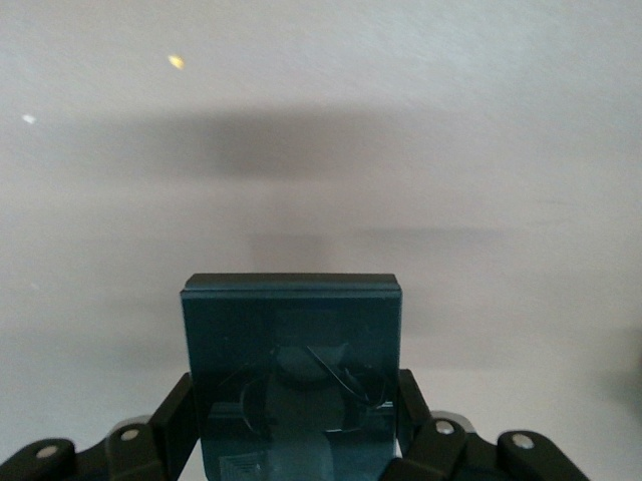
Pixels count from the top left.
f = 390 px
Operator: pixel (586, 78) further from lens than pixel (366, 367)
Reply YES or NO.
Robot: YES
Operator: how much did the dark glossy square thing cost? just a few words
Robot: can't tell from a photo
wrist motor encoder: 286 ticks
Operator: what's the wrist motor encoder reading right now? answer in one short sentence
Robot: the wrist motor encoder reads 286 ticks.
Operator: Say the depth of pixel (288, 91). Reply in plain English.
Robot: I'd say 18.2 centimeters.
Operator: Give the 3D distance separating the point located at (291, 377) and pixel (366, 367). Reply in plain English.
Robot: Approximately 2.8 centimeters.
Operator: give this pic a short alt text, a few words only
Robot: dark glossy square between black gripper fingers
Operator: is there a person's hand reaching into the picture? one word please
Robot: no
